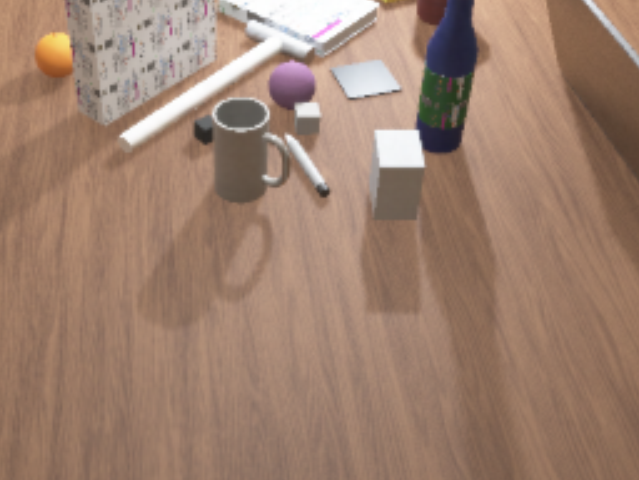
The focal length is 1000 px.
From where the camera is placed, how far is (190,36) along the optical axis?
134.7 centimetres

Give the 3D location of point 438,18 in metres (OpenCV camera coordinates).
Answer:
(0.173, -0.328, 1.499)

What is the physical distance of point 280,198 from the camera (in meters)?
1.207

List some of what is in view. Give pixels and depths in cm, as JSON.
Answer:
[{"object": "box", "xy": [395, 173], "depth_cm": 114.0}, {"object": "hammer", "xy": [220, 81], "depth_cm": 134.2}, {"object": "bottle", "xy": [450, 71], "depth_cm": 120.0}, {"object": "book", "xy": [298, 8], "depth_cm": 148.0}]

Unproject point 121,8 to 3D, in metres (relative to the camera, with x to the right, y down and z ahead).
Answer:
(-0.246, -0.287, 1.212)

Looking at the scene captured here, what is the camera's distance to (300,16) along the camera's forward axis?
146.5 centimetres

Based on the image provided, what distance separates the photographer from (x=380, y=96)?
1.371 m

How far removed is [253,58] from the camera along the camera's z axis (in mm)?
1383

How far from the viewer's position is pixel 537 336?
3.518 ft

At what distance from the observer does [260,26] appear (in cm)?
143.9

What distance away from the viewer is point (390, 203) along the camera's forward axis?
1.171 m
